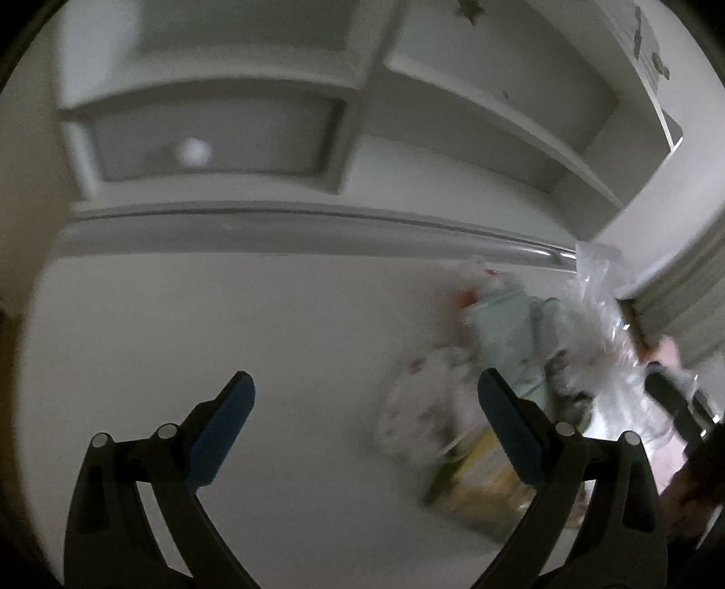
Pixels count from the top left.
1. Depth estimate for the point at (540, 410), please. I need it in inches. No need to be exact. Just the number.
3
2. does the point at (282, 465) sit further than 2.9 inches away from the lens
Yes
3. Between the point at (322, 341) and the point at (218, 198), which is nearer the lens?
point at (322, 341)
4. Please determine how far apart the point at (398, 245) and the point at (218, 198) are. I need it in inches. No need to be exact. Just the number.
7
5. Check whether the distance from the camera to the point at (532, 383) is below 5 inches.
No
